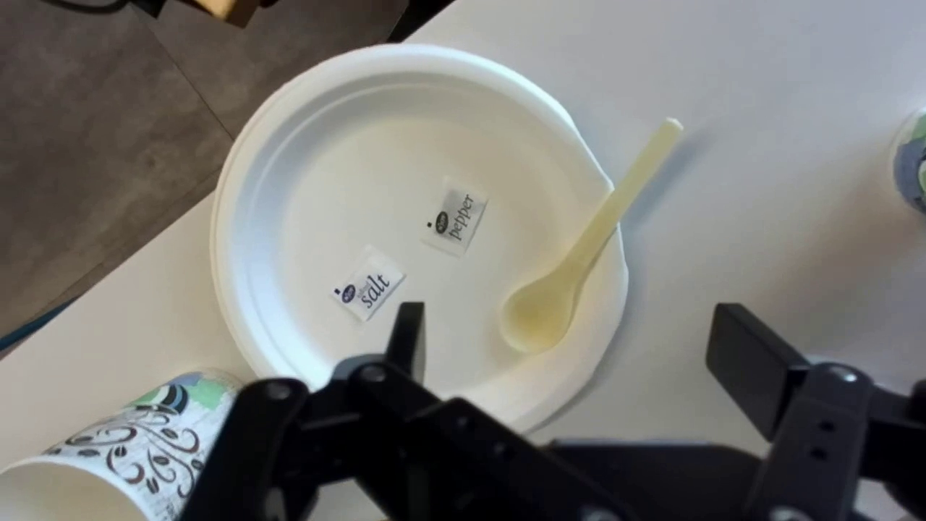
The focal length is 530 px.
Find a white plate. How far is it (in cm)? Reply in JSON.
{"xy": [348, 158], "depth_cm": 28.8}
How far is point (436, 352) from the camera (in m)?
0.312
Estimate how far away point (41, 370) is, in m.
0.340
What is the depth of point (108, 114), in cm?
119.5
